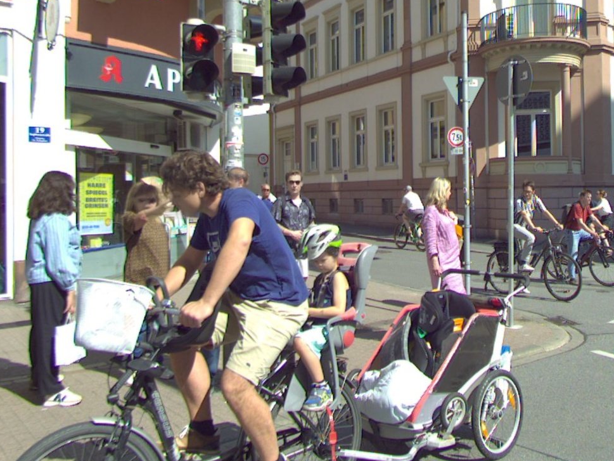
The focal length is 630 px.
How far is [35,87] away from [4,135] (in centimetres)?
77

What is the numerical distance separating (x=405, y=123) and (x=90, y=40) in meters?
14.5

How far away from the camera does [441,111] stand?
23.4 meters

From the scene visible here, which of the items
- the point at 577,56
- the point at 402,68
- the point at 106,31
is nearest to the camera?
the point at 106,31

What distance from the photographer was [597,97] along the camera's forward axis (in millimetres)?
18372

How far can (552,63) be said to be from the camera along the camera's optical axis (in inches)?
737

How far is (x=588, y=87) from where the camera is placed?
18388mm

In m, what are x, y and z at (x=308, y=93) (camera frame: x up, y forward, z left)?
(6.22, 29.41, -0.10)

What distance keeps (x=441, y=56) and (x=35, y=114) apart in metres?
14.6

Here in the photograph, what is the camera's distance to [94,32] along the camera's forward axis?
9.68 m

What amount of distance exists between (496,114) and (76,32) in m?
13.5

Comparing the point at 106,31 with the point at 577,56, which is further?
the point at 577,56

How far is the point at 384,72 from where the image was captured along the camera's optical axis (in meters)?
23.6

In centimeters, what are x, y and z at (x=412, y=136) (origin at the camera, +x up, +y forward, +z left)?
(323, 2215, -381)

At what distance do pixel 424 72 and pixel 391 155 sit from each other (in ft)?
11.7

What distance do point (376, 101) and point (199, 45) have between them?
19.7 metres

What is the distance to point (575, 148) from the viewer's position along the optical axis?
61.2 ft

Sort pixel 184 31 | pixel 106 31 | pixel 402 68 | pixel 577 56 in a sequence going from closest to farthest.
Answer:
pixel 184 31
pixel 106 31
pixel 577 56
pixel 402 68

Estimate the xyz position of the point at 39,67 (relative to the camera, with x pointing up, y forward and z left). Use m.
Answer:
(2.24, 9.19, 3.78)

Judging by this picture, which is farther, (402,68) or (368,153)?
(368,153)

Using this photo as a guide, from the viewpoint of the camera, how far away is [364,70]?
2486cm

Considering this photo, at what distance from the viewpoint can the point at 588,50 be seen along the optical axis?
18.3 metres
